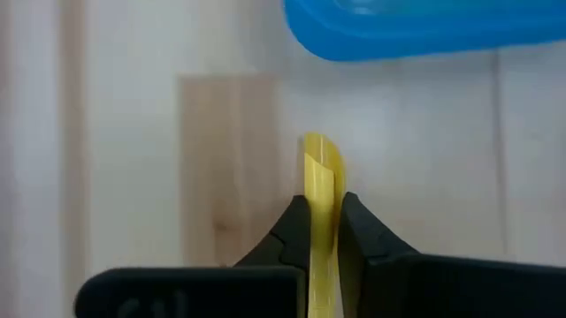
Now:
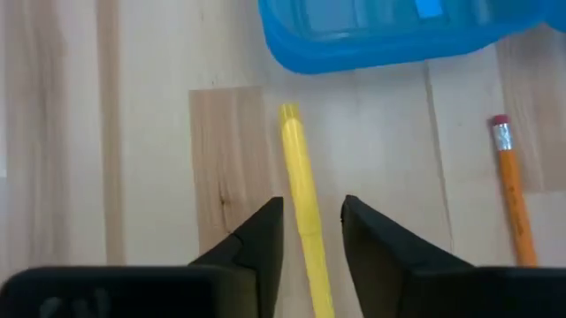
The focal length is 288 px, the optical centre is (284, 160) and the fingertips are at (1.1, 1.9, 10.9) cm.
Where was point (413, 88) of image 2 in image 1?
[477, 84]
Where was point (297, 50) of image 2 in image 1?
[328, 27]
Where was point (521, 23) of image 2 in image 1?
out of view
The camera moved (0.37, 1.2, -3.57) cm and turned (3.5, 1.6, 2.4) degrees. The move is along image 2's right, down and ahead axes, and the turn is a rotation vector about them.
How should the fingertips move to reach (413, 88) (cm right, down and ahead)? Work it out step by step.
Same point in image 1: (477, 84)
Lens distortion: small
With the camera's turn undone = (477, 84) rotated by (-3.5, -1.6, -2.4) degrees = (460, 96)
Shift in x = 460 − 413 = 47 px
Pixels from centre = 460 − 284 = 176 px
Depth = (focal length × move right − pixels from centre × move ahead) ÷ shift = (288 × 0.37 − 176 × (-3.57)) ÷ 47 = (106.56 − (-628.32)) ÷ 47 = 734.88 ÷ 47 = 15.6 cm
Right of the camera = (x − centre x) × depth ÷ focal length = (413 − 284) × 15.6 ÷ 288 = 7.0 cm
Down from the camera = (y − centre y) × depth ÷ focal length = (88 − 160) × 15.6 ÷ 288 = -3.9 cm
Offset = (right, down, depth) − fingertips = (7.0, -3.9, 15.6) − (1.1, 1.9, 10.9) = (5.9, -5.8, 4.7) cm
Would the fingertips close on that exact spot? no
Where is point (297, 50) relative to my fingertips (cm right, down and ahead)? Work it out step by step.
Same point in image 1: (328, 27)
Lens distortion: small
With the camera's turn undone = (328, 27) rotated by (-3.5, -1.6, -2.4) degrees = (314, 47)
Shift in x = 314 − 297 = 17 px
Pixels from centre = 314 − 284 = 30 px
Depth = (focal length × move right − pixels from centre × move ahead) ÷ shift = (288 × 0.37 − 30 × (-3.57)) ÷ 17 = (106.56 − (-107.1)) ÷ 17 = 213.66 ÷ 17 = 12.6 cm
Right of the camera = (x − centre x) × depth ÷ focal length = (297 − 284) × 12.6 ÷ 288 = 0.6 cm
Down from the camera = (y − centre y) × depth ÷ focal length = (50 − 160) × 12.6 ÷ 288 = -4.8 cm
Offset = (right, down, depth) − fingertips = (0.6, -4.8, 12.6) − (1.1, 1.9, 10.9) = (-0.5, -6.7, 1.7) cm
Would the fingertips close on that exact spot? no
